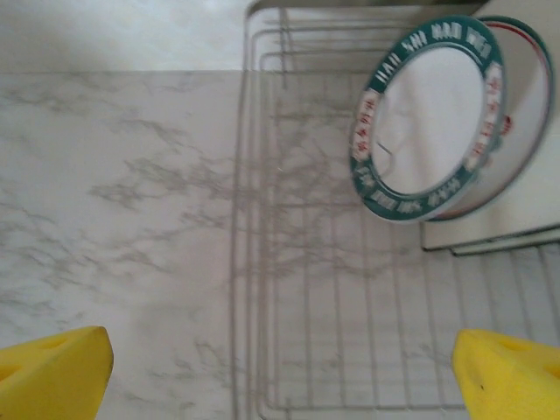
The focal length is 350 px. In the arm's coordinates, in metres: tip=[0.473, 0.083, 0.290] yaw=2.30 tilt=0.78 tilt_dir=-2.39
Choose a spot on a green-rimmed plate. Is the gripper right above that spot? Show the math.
Green-rimmed plate: pixel (427, 122)
Going straight down, the gripper lands at: (288, 339)
Offset right in the image ≈ 0.126 m
Offset up in the image ≈ 0.184 m
Image right, in the arm's axes = (cos(yaw), sin(yaw)) = (cos(2.30), sin(2.30)) = (-0.666, 0.746)
Image up, in the arm's axes = (-sin(yaw), cos(yaw)) = (-0.746, -0.666)
Move = offset right × image right + offset up × image up = 0.126 × (-0.666, 0.746) + 0.184 × (-0.746, -0.666) = (-0.221, -0.029) m
Target = tip + move = (0.473, 0.083) + (-0.221, -0.029) = (0.252, 0.054) m
Distance to move = √((-0.221)² + (-0.029)²) = 0.223 m
Lined up (within 0.02 m)? 0.223 ≥ 0.02, so no
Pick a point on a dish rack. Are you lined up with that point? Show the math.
Dish rack: pixel (254, 262)
Going straight down, the gripper lands at: (288, 339)
Offset right in the image ≈ -0.037 m
Offset up in the image ≈ 0.079 m
Image right, in the arm's axes = (cos(yaw), sin(yaw)) = (cos(2.30), sin(2.30)) = (-0.666, 0.746)
Image up, in the arm's axes = (-sin(yaw), cos(yaw)) = (-0.746, -0.666)
Move = offset right × image right + offset up × image up = -0.037 × (-0.666, 0.746) + 0.079 × (-0.746, -0.666) = (-0.034, -0.080) m
Target = tip + move = (0.473, 0.083) + (-0.034, -0.080) = (0.439, 0.003) m
Distance to move = √((-0.034)² + (-0.080)²) = 0.087 m
Lined up (within 0.02 m)? 0.087 ≥ 0.02, so no
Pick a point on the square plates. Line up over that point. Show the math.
Square plates: pixel (507, 231)
Going straight down, the gripper lands at: (288, 339)
Offset right in the image ≈ 0.177 m
Offset up in the image ≈ 0.083 m
Image right, in the arm's axes = (cos(yaw), sin(yaw)) = (cos(2.30), sin(2.30)) = (-0.666, 0.746)
Image up, in the arm's axes = (-sin(yaw), cos(yaw)) = (-0.746, -0.666)
Move = offset right × image right + offset up × image up = 0.177 × (-0.666, 0.746) + 0.083 × (-0.746, -0.666) = (-0.180, 0.077) m
Target = tip + move = (0.473, 0.083) + (-0.180, 0.077) = (0.293, 0.160) m
Distance to move = √((-0.180)² + 0.077²) = 0.196 m
Lined up already (within 0.02 m)? 0.196 ≥ 0.02, so no
